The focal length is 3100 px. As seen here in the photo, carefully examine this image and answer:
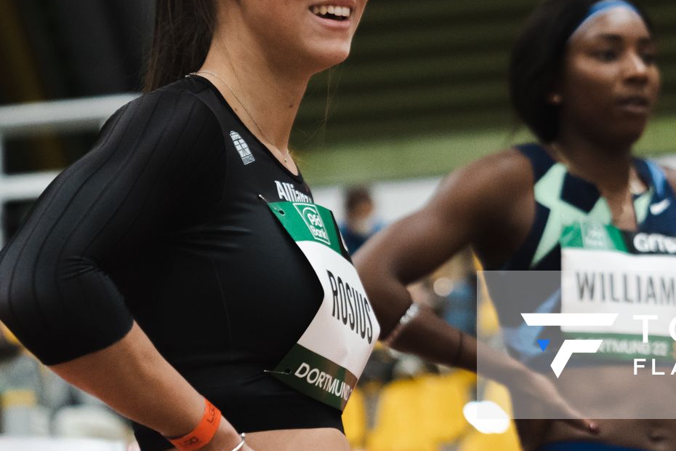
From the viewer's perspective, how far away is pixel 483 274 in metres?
6.90

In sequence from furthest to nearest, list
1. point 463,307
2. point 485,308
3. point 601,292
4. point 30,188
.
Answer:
point 30,188
point 463,307
point 485,308
point 601,292

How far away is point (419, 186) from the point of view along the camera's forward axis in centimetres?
2757

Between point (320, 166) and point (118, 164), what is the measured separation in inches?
1031

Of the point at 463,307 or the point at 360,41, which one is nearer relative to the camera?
the point at 463,307

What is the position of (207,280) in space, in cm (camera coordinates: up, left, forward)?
(-7, 17, 395)

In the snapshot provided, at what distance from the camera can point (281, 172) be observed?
4.27 metres

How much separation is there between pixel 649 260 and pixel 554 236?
0.69 ft

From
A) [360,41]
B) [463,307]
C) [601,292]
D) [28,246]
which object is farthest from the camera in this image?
[360,41]

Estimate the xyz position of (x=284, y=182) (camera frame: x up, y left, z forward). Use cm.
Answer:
(6, 7, 427)

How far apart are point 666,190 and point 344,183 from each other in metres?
22.1

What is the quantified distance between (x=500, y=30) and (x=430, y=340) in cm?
2351

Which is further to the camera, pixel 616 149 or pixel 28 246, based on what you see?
pixel 616 149

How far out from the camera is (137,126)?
150 inches

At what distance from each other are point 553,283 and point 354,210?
12749 mm

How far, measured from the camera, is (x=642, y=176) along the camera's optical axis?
23.0ft

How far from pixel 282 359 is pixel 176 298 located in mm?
171

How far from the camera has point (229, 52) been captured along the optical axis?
433 cm

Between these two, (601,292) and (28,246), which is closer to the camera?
(28,246)

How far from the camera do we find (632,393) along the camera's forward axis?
643 centimetres

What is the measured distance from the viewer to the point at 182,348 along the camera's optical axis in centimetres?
397

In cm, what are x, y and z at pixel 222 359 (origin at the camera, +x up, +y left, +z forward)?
(-17, 15, 397)

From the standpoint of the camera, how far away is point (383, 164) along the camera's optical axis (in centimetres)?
2985
